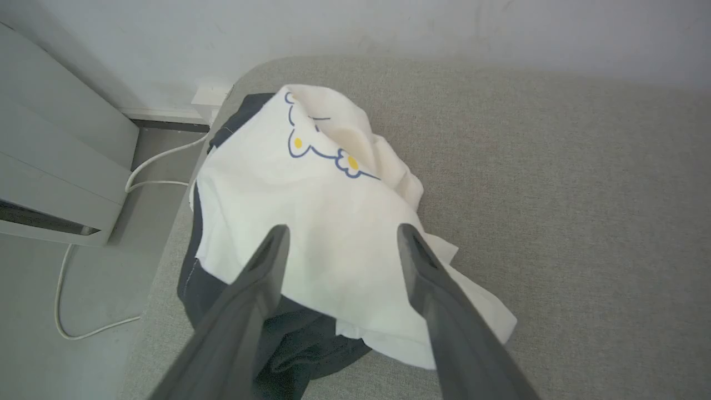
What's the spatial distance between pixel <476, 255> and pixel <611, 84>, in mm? 270 mm
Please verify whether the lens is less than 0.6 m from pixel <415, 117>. Yes
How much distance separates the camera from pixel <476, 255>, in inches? 8.4 in
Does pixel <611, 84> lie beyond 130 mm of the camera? Yes
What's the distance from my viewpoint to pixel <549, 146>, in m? 0.251 m
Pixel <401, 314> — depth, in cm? 13.3 cm
